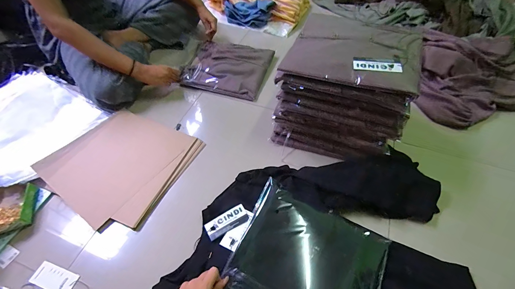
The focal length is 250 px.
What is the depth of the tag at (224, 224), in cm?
52.8
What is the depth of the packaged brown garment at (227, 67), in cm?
86.3
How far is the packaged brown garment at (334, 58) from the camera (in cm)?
54.7
